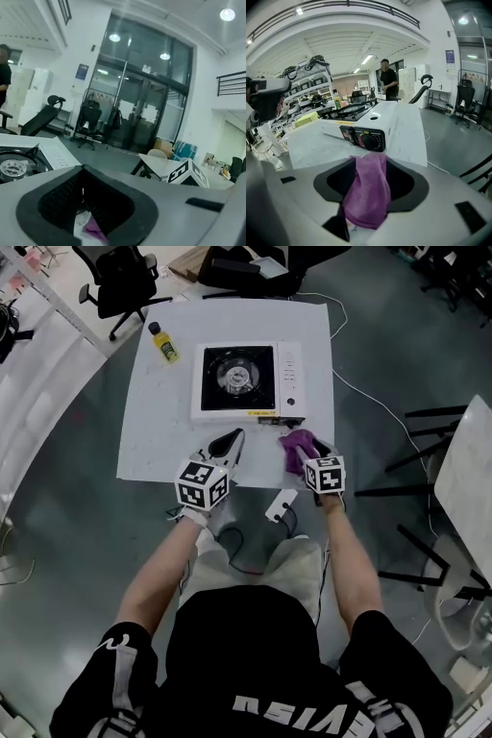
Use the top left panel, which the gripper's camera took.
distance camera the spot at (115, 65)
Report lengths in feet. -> 11.3
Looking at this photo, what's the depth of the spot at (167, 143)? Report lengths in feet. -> 12.8
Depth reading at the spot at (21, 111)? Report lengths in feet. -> 7.3
